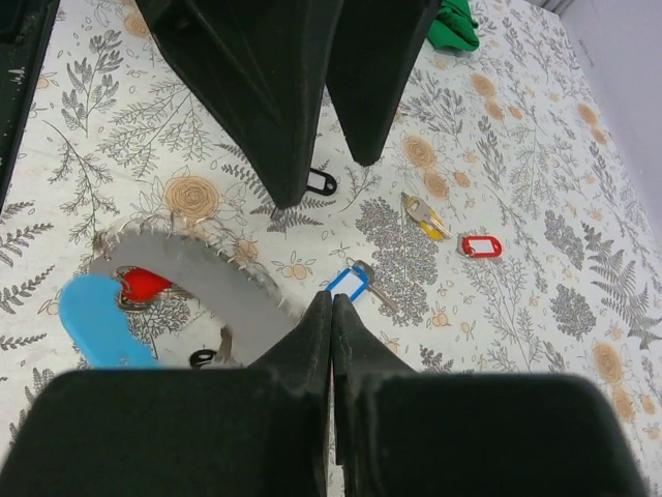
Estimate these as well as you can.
Prompt: In this image, which is closer: the point at (x=395, y=378) or the point at (x=125, y=229)?
Response: Of the two, the point at (x=395, y=378) and the point at (x=125, y=229), the one nearest the camera is the point at (x=395, y=378).

Prompt: What is the Euclidean distance between the point at (x=431, y=263) and the point at (x=125, y=229)?
Response: The actual distance between the point at (x=431, y=263) and the point at (x=125, y=229) is close to 25.1 cm.

Prompt: 90 cm — is the point at (x=447, y=172) closer than that to the camera? Write 1 for yes and 0 for no.
Response: 1

